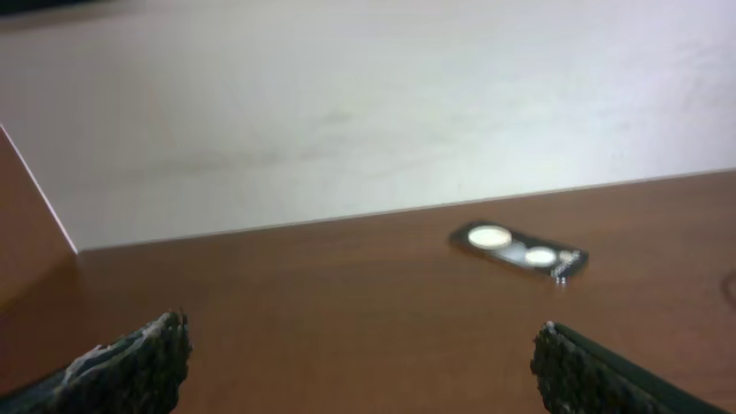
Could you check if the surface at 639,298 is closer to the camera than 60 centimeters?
Yes.
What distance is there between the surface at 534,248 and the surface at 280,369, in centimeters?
About 32.8 centimeters.
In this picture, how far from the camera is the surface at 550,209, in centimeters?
About 56.8 centimeters.
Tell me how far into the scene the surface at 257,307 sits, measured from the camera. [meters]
About 0.448 meters.
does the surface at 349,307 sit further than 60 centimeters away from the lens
No.
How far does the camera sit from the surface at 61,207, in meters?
About 0.645 meters.
